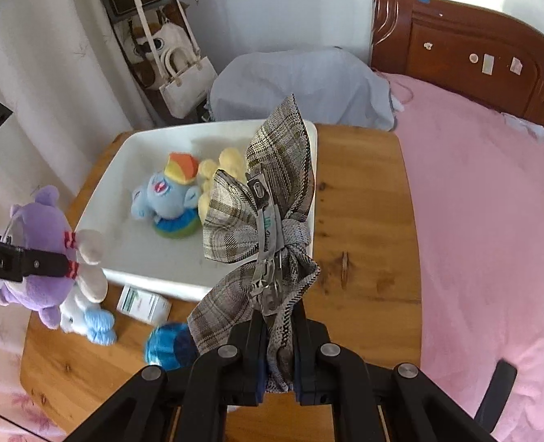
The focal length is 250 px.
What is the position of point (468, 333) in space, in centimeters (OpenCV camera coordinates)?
(34.5, 19.3, 30.6)

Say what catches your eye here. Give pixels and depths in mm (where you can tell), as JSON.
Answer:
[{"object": "plaid bow hair clip", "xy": [259, 210], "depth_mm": 125}, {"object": "small white box", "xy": [143, 303], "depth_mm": 257}, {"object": "pink bed", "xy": [499, 234]}]

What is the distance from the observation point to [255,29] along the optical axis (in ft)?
2.557

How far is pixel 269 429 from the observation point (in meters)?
0.198

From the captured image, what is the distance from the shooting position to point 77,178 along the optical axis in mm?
495

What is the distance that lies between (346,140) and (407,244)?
0.222 metres

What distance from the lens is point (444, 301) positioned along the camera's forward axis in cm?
34.6

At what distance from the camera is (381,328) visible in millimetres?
246

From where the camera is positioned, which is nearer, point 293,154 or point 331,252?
point 293,154

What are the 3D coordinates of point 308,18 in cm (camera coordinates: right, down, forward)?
(13.3, -77.6, 71.8)

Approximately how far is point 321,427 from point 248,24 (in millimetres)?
1157

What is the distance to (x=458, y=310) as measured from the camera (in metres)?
0.331

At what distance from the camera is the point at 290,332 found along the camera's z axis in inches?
3.64

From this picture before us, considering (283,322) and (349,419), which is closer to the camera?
(349,419)

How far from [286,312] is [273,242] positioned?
0.032 m

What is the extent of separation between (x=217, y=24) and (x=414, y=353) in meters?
1.153

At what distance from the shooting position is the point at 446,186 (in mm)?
463

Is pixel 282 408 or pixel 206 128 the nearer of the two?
pixel 282 408
